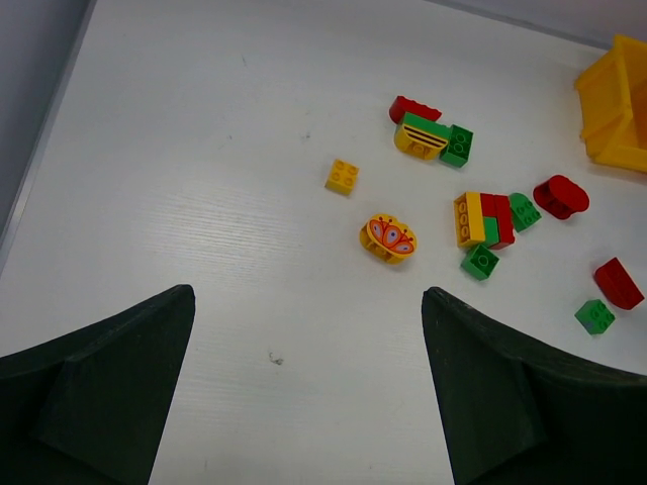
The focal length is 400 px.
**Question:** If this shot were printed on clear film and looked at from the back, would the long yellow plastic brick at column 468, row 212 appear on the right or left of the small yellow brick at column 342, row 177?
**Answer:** left

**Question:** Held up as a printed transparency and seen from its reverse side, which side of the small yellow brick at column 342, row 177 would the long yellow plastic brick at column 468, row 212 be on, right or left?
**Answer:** left

